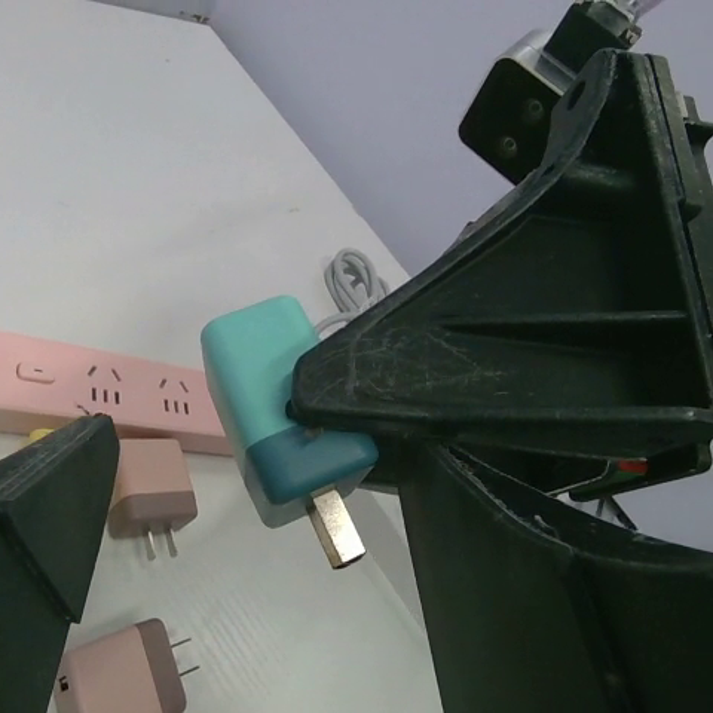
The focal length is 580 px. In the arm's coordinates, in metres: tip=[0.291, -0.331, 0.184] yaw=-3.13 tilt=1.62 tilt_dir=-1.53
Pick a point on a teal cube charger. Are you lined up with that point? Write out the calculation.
Teal cube charger: at (253, 348)
Where the gripper would land if lowered straight down: (255, 425)
Offset right in the picture ≈ -0.018 m
Offset up in the picture ≈ -0.001 m
Picture right, in the arm's axes = (cos(yaw), sin(yaw)) = (cos(-3.13), sin(-3.13)) = (-1.000, -0.012)
Picture up, in the arm's axes = (-sin(yaw), cos(yaw)) = (0.012, -1.000)
Move = offset right × picture right + offset up × picture up = -0.018 × (-1.000, -0.012) + (-0.001) × (0.012, -1.000) = (0.018, 0.001) m
Goal = tip + move = (0.291, -0.331) + (0.018, 0.001) = (0.309, -0.330) m
Length of the move = √(0.018² + 0.001²) = 0.018 m
Lined up (within 0.02 m)? 0.018 < 0.02, so yes
